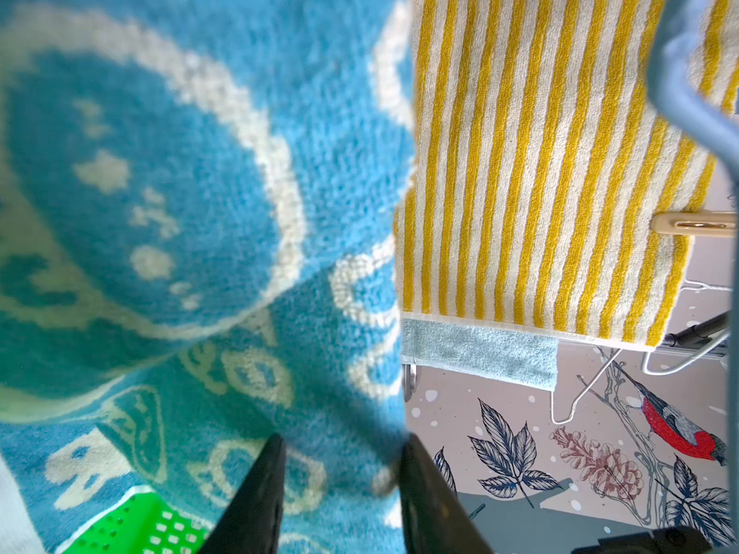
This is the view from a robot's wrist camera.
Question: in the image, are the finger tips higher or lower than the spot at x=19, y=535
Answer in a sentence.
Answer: The finger tips are higher in the image.

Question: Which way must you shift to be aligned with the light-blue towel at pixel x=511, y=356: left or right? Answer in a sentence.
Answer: For alignment with the light-blue towel at pixel x=511, y=356, the direction of travel is right.

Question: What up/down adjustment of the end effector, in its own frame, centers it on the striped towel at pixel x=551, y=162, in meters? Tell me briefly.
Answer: Go 0.052 meters up.

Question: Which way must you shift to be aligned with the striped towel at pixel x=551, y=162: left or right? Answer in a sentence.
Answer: For alignment with the striped towel at pixel x=551, y=162, the direction of travel is right.

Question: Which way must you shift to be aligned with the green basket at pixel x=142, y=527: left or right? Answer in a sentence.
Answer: For alignment with the green basket at pixel x=142, y=527, the direction of travel is left.

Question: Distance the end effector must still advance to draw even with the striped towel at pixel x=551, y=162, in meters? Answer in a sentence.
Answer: The remaining forward travel before the fingers are even with the striped towel at pixel x=551, y=162 is 0.170 meters.

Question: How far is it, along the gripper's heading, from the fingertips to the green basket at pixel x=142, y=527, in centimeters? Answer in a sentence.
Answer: The fingertips would draw even with the green basket at pixel x=142, y=527 after a forward move of 6.3 centimeters.

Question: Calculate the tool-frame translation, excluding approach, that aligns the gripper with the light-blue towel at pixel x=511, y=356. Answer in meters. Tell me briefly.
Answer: Shift 0.233 meters right and 0.203 meters down.

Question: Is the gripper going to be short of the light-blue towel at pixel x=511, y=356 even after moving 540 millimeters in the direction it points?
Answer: no

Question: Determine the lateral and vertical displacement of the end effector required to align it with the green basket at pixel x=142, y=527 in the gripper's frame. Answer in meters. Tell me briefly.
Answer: Shift 0.148 meters left and 0.175 meters down.

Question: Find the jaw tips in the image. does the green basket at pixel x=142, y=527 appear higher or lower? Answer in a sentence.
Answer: In the image, the green basket at pixel x=142, y=527 appears lower than the jaw tips.

